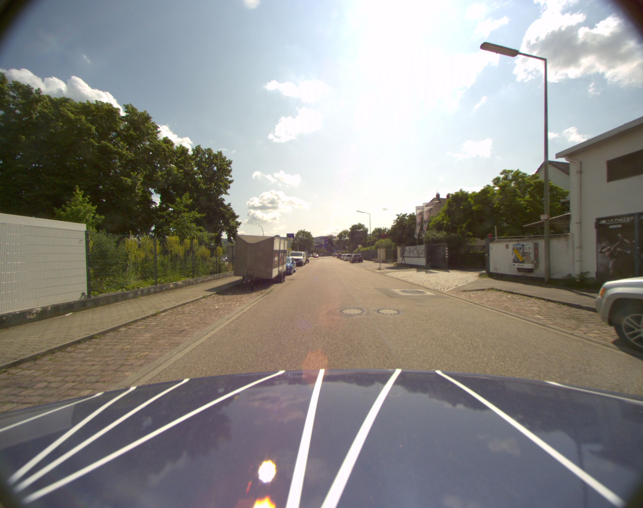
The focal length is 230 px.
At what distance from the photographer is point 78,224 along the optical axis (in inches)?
450

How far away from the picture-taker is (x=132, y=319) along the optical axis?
5864 mm

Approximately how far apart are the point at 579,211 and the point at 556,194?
15551mm

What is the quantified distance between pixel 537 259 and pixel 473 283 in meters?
2.63

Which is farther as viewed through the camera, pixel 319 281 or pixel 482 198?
pixel 482 198

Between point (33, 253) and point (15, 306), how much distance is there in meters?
1.37

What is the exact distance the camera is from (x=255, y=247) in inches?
424

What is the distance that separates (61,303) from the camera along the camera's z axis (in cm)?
654

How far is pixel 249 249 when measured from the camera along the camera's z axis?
10.7 metres

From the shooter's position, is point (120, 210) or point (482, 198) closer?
point (120, 210)

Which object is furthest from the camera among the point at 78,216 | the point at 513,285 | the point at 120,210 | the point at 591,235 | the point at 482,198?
the point at 482,198

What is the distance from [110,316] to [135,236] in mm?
16723

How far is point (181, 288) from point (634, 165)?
15.9m

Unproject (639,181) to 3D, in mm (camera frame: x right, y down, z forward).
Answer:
(8475, -1990, 6033)

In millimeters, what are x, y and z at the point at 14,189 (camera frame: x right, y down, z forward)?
(-17587, -3794, 12883)

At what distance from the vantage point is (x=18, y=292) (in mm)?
5636

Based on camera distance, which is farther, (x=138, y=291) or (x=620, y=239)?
(x=138, y=291)

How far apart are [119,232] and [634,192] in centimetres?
2607

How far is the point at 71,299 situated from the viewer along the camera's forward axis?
6.80 meters

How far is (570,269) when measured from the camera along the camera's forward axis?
7.78 m

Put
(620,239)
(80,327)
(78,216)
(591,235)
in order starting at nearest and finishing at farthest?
(80,327) < (620,239) < (591,235) < (78,216)

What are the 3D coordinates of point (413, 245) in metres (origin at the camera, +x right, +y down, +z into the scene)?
(9.49, -1.15, 23.64)

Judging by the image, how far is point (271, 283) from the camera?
1350 centimetres
